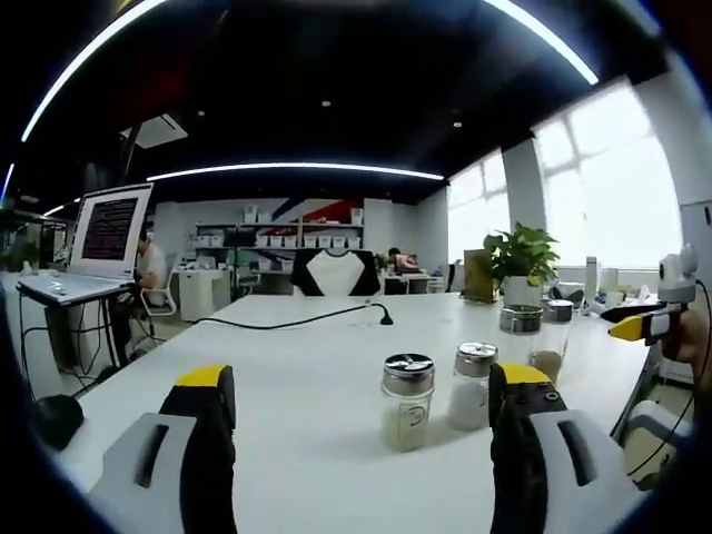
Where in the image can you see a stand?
(76, 290)

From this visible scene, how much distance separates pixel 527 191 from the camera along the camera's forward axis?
7.819 ft

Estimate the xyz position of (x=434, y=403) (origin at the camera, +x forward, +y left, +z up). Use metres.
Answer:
(0.244, -0.087, -0.170)

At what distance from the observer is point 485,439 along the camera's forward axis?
0.518ft

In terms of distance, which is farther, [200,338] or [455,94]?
[455,94]

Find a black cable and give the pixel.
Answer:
(292, 322)

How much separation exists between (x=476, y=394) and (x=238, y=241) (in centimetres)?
404.4

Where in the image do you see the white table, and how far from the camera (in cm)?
[289, 378], 30.4 cm

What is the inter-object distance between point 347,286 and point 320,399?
102.0 centimetres

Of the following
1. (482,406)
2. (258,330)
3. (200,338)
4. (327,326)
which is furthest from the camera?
(327,326)

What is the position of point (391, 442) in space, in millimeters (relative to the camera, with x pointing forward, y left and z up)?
(169, -25, -162)

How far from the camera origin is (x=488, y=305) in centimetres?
91.9

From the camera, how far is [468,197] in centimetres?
380.8

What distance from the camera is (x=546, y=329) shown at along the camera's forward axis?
22.8cm

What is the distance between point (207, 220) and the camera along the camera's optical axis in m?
4.748

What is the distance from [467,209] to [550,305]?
4.120 meters

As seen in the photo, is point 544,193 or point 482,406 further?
point 544,193

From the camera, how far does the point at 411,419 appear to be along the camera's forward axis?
16.1 cm

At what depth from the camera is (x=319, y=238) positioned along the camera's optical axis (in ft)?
17.118

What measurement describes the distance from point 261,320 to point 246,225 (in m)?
4.957
